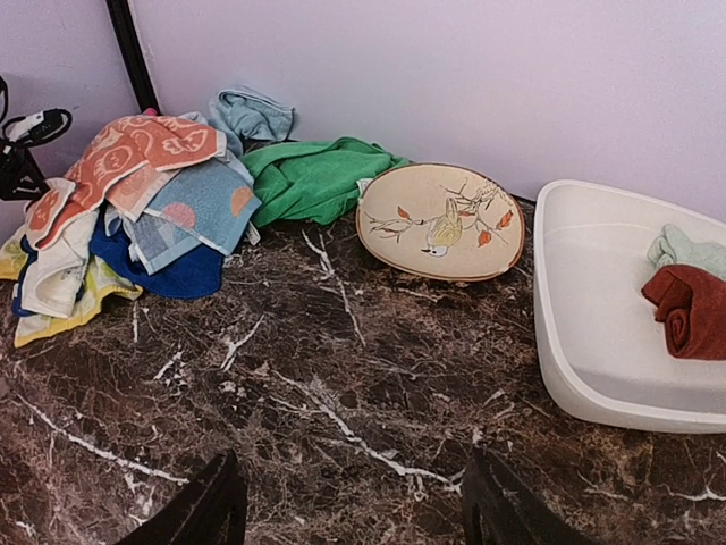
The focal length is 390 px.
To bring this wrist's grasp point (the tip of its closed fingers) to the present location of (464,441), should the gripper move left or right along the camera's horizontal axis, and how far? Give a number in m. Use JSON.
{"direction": "right", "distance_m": 0.093}

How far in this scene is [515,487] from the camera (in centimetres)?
7.0

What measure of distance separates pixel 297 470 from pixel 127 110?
75.4cm

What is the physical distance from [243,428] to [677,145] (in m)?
0.58

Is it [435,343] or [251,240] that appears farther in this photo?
[251,240]

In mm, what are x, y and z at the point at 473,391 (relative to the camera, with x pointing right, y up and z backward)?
(108, -105, -325)

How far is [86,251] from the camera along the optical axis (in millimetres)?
411

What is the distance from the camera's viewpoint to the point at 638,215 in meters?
0.39

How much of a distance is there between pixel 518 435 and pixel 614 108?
386 mm

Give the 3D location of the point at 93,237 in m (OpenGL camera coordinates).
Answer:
(-0.331, 0.045, -0.421)

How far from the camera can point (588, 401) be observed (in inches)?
9.23

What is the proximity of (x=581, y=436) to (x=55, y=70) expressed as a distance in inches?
35.52

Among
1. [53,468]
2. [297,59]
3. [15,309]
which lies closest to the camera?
[53,468]

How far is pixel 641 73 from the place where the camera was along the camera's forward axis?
1.046 ft

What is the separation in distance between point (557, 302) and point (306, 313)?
0.26m

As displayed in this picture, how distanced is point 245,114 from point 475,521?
0.63m

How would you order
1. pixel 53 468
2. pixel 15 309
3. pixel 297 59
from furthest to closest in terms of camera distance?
pixel 297 59 → pixel 15 309 → pixel 53 468

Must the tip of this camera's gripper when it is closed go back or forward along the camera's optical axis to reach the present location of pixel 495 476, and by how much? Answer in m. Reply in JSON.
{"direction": "back", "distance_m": 0.018}

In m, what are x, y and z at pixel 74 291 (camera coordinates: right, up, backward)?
(-0.336, -0.022, -0.387)

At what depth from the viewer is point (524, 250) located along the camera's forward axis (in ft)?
1.41

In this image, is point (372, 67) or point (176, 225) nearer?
point (176, 225)

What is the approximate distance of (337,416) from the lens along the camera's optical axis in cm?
31.5

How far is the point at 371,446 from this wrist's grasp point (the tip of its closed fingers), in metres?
0.22

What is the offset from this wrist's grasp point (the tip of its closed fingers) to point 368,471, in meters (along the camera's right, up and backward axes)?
(0.012, -0.106, -0.190)

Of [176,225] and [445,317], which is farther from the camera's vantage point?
[176,225]

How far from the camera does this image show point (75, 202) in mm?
425

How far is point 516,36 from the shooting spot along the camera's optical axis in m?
0.37
